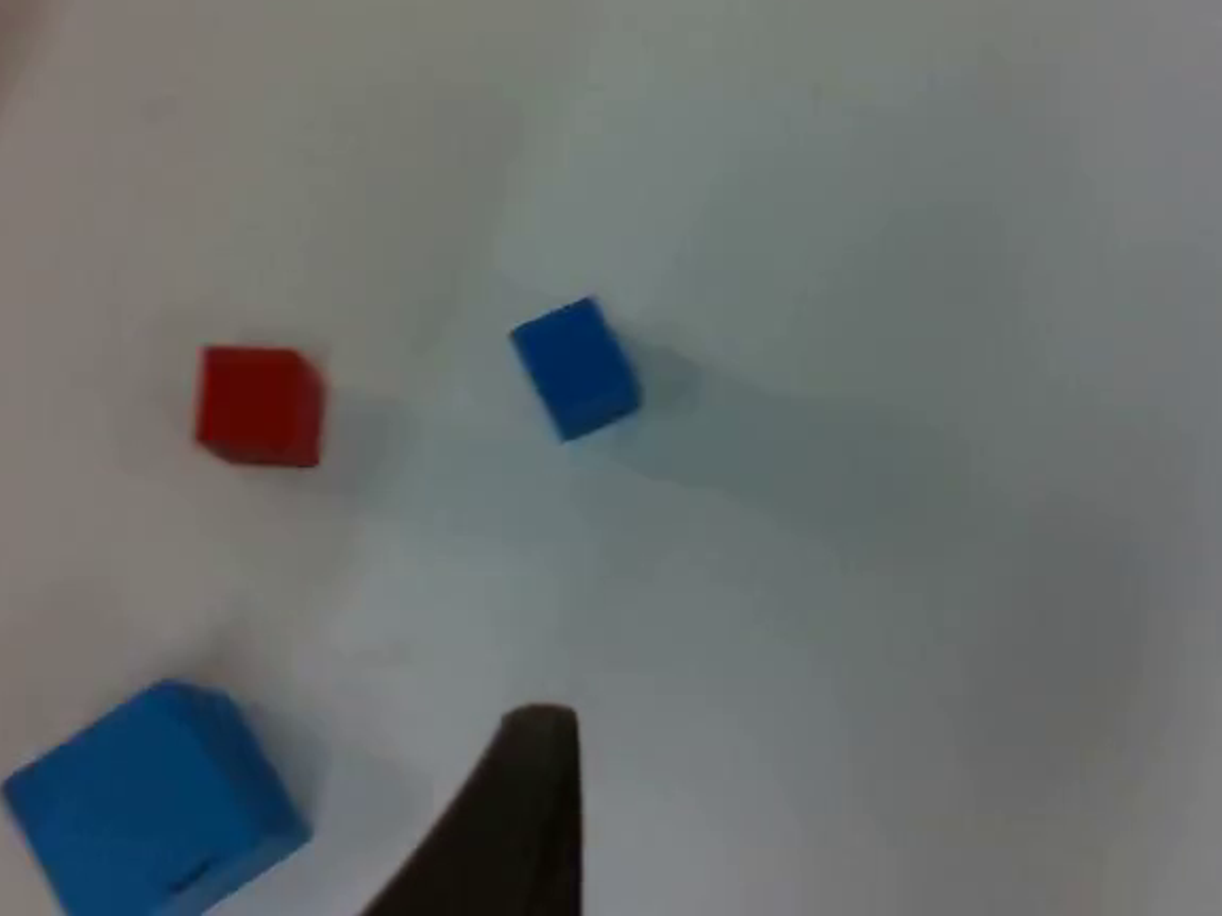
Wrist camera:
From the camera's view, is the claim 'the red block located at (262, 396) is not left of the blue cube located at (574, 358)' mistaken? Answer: yes
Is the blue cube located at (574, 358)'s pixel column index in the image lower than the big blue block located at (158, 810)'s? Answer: no
